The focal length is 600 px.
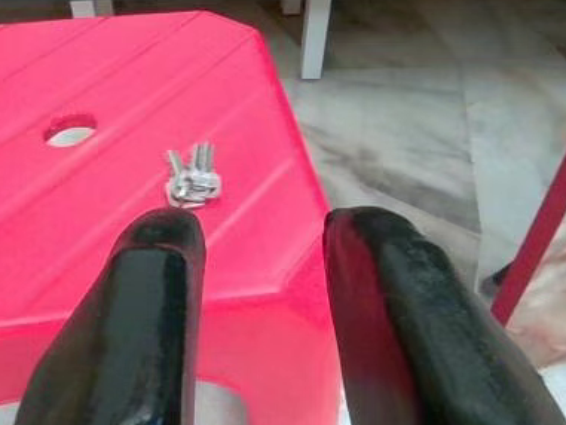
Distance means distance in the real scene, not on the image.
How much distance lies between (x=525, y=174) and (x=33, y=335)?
0.916 m

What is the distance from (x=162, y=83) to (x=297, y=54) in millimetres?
875

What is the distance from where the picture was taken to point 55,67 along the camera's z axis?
15.63 inches

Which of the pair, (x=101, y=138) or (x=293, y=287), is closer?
(x=293, y=287)

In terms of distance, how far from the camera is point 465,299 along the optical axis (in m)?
0.068

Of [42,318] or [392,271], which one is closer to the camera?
[392,271]

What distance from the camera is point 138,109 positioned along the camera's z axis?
0.370m

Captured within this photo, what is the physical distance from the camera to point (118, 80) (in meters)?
0.390

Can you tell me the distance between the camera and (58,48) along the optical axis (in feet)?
1.360

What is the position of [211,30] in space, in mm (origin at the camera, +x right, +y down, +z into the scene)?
(-54, -133, 440)

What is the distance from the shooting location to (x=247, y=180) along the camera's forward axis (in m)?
0.326

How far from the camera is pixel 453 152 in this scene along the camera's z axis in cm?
104.0

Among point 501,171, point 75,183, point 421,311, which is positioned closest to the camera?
point 421,311

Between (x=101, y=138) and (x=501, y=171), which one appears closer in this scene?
(x=101, y=138)

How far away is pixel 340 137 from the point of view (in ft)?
3.436

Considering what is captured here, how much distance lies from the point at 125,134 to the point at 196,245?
28.4 cm

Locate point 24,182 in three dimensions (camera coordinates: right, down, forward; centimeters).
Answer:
(-14.4, -1.7, 31.9)

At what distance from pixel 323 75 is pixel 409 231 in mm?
1125

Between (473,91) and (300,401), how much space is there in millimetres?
970

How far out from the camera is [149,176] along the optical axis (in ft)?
1.071

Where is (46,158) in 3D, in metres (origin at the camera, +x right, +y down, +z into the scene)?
(-0.137, -0.031, 0.334)

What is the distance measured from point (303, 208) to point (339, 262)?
0.226 metres

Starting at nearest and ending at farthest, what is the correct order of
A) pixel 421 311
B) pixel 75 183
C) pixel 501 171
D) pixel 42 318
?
pixel 421 311 → pixel 42 318 → pixel 75 183 → pixel 501 171
